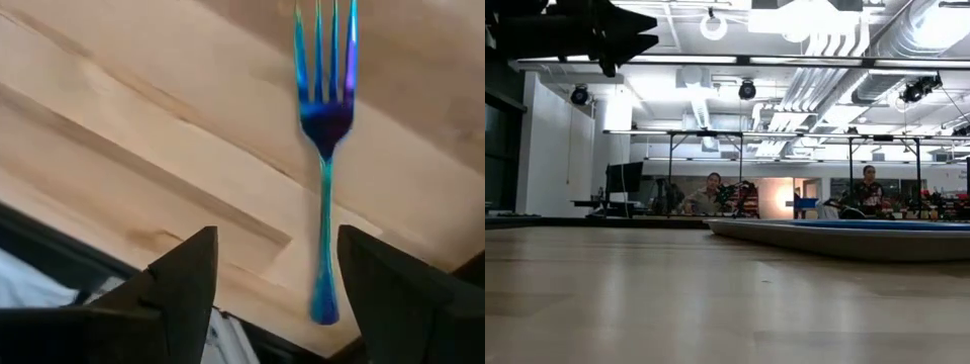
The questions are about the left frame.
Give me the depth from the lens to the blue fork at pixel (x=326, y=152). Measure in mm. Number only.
166
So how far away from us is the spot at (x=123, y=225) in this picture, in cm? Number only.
23.1
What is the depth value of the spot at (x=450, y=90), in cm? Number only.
13.8
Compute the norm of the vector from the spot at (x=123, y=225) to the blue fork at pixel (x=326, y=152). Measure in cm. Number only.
14.9
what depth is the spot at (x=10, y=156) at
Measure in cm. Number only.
21.7
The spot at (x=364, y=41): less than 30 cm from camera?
yes
